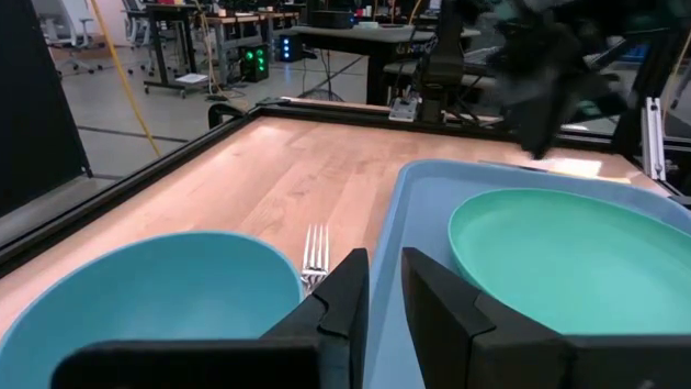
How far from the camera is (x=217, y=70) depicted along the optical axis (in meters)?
4.671

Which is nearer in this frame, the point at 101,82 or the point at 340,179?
the point at 340,179

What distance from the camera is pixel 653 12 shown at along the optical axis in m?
0.222

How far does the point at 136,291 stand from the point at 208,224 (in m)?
0.152

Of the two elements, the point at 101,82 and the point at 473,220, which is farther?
the point at 101,82

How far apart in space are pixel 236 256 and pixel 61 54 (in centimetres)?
627.0

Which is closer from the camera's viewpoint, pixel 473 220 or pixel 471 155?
pixel 473 220

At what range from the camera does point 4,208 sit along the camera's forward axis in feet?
6.559

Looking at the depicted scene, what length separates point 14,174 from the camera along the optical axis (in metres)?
2.046

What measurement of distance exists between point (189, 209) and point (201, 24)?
4.857 metres

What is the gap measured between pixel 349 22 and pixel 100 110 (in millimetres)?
3570

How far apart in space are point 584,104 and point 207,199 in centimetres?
42.9

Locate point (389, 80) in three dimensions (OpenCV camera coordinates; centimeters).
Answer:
(13.9, -35.6, 111.5)

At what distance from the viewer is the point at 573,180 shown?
50.6 centimetres

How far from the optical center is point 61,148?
2.336 metres

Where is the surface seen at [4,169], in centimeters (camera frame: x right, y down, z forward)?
(-191.0, -13.8, 198.8)

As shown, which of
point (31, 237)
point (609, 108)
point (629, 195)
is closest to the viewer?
point (609, 108)

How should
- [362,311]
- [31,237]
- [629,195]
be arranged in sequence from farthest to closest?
[629,195] → [31,237] → [362,311]

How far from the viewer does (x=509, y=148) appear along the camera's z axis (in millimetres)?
679

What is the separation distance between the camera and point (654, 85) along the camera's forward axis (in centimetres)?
59.9

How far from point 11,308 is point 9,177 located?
7.813 ft

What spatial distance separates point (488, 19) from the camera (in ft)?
0.829

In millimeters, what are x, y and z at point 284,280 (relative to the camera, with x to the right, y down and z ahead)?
(-43, 62, 253)
